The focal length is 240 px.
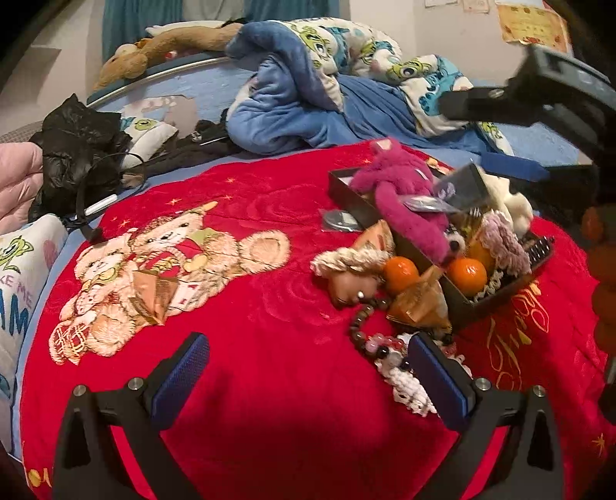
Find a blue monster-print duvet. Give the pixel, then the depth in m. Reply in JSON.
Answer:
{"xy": [300, 96], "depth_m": 0.655}

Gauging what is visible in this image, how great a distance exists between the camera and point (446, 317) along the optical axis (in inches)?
6.28

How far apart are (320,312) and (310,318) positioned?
11mm

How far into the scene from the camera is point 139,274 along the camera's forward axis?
0.595ft

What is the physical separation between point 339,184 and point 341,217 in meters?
0.057

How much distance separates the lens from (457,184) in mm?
232

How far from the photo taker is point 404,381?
0.131 m

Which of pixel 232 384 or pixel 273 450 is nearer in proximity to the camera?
pixel 273 450

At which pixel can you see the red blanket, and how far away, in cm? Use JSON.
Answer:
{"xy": [269, 307], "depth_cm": 20.2}

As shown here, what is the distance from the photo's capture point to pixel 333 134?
698 millimetres

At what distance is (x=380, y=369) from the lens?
145 mm

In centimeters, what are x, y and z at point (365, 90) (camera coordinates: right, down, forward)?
(21.8, -66.5, 70.3)

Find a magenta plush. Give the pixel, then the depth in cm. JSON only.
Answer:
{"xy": [404, 200], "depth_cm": 23.6}

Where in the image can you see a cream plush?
(508, 200)

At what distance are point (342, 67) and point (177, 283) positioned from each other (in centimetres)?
103.5

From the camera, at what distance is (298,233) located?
0.301m

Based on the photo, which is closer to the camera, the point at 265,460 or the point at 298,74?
the point at 265,460

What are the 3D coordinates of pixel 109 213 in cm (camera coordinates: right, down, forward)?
(-49.6, -12.6, 42.1)

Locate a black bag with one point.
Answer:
(77, 146)

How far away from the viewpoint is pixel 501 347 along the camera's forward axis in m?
0.143

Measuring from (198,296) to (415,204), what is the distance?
0.239 meters

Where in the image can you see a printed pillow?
(23, 269)

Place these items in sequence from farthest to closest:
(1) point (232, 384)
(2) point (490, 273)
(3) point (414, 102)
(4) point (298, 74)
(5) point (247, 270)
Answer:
1. (3) point (414, 102)
2. (4) point (298, 74)
3. (5) point (247, 270)
4. (2) point (490, 273)
5. (1) point (232, 384)
